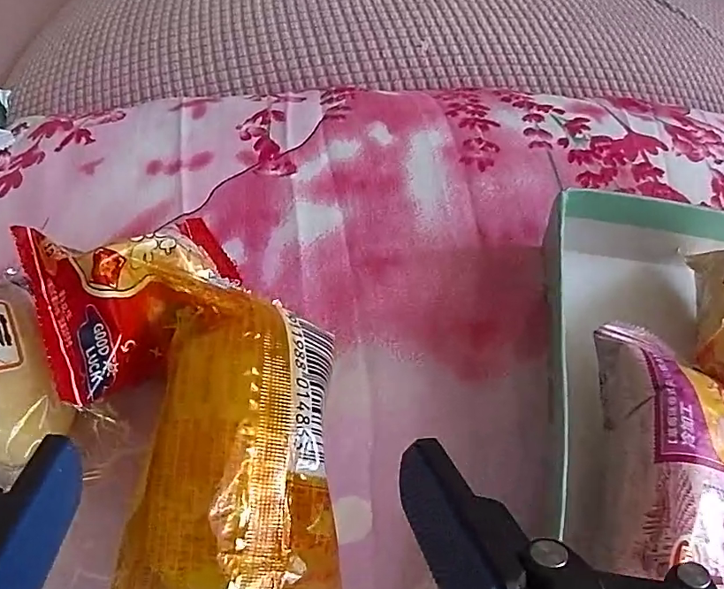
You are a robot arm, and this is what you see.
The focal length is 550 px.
the orange-wrapped snack at (240, 470) depth - 11.5 centimeters.
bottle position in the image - Not visible.
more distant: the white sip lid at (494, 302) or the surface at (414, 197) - Not found.
the surface at (224, 325) depth - 13.6 centimeters.
